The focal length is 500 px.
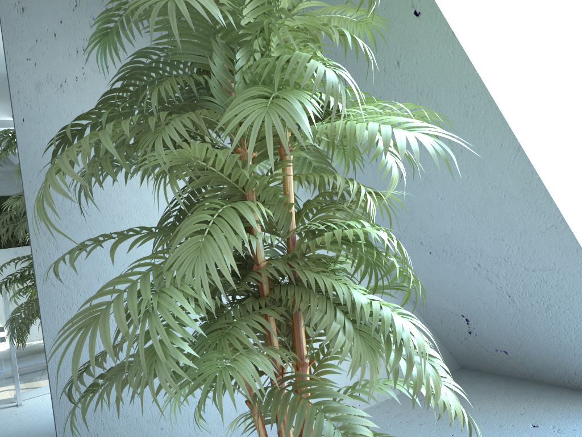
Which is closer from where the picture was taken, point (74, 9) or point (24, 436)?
point (24, 436)

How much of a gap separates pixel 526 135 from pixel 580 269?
0.61 meters

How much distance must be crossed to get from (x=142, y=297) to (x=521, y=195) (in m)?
1.49

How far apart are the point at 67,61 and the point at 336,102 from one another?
1629 mm

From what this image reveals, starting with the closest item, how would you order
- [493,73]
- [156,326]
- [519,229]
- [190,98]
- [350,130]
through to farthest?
[156,326] → [350,130] → [190,98] → [493,73] → [519,229]

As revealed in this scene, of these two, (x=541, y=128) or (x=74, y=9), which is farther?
(x=74, y=9)

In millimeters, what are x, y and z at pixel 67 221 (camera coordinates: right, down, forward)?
(-859, 12, 1937)

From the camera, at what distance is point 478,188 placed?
1940 millimetres

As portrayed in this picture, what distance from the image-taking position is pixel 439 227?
88.9 inches

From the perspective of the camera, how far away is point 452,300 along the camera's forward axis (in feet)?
8.58

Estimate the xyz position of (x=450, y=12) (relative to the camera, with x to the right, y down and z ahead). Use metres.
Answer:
(0.49, -0.63, 1.54)

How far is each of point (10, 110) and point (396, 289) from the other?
156cm

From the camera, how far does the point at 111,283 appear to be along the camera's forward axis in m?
0.89

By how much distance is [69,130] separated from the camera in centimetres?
106

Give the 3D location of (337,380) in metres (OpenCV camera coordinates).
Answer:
(0.24, 0.83, 2.57)

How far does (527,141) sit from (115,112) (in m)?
1.33

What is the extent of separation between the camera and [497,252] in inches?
84.1

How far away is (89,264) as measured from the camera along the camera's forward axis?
197cm

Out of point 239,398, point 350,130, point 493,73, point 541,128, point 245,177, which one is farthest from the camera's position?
point 239,398

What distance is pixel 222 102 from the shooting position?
3.61ft

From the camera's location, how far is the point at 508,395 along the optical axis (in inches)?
100

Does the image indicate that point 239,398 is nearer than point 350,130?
No

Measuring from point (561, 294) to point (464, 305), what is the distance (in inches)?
22.1
